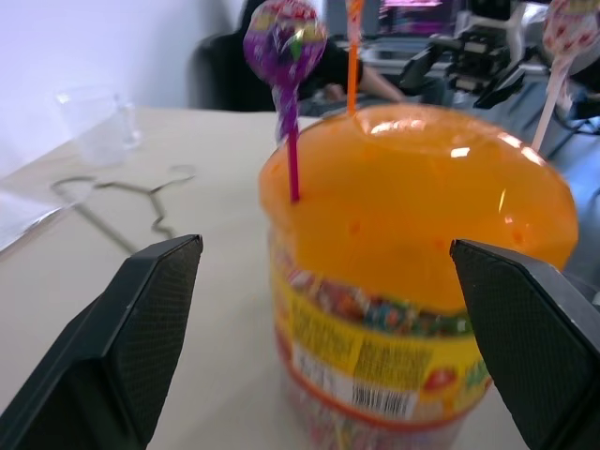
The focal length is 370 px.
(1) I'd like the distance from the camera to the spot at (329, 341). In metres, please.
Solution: 0.154 metres
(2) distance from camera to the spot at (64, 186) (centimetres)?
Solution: 55.3 centimetres
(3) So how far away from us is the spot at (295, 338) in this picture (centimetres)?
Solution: 17.3 centimetres
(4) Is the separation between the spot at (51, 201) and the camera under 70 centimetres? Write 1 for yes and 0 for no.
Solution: 1
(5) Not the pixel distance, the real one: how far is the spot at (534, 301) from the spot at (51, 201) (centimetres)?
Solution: 59.5 centimetres
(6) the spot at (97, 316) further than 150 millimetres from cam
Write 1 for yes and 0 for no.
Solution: 0
